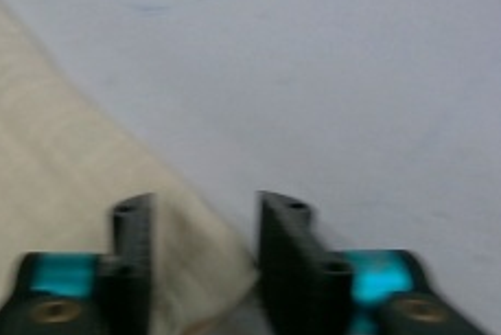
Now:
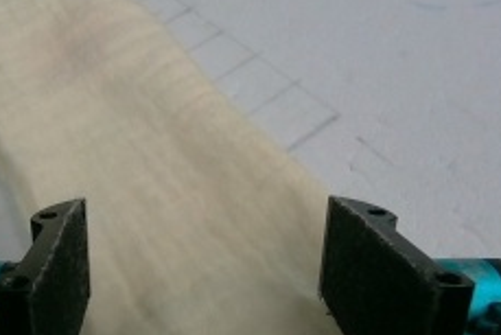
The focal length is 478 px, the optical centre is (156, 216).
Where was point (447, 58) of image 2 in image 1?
[154, 79]
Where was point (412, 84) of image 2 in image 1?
[111, 122]
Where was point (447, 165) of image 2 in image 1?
hidden
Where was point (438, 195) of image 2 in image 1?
hidden
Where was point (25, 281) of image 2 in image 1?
on the gripper
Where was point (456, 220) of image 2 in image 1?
hidden
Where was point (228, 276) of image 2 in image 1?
out of view
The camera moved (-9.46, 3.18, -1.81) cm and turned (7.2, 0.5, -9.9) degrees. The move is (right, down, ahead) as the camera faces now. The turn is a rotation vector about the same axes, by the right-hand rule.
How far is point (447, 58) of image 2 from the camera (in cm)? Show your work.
In image 1: (154, 79)
Lens distortion: small
With the camera's turn undone = (154, 79) rotated by (-7.2, -0.5, 9.9) degrees = (168, 143)
Disparity in x = 168 − 447 = -279 px
Pixels from centre = 168 − 156 = 12 px
Depth = (focal length × move right − pixels from centre × move ahead) ÷ disparity = (478 × (-9.46) − 12 × (-1.81)) ÷ (-279) = (-4521.88 − (-21.72)) ÷ (-279) = -4500.16 ÷ (-279) = 16.1 cm
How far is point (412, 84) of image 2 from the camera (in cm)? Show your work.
In image 1: (111, 122)
Lens distortion: small
With the camera's turn undone = (111, 122) rotated by (-7.2, -0.5, 9.9) degrees = (119, 176)
Disparity in x = 119 − 412 = -293 px
Pixels from centre = 119 − 156 = -37 px
Depth = (focal length × move right − pixels from centre × move ahead) ÷ disparity = (478 × (-9.46) − (-37) × (-1.81)) ÷ (-293) = (-4521.88 − 66.97) ÷ (-293) = -4588.85 ÷ (-293) = 15.7 cm
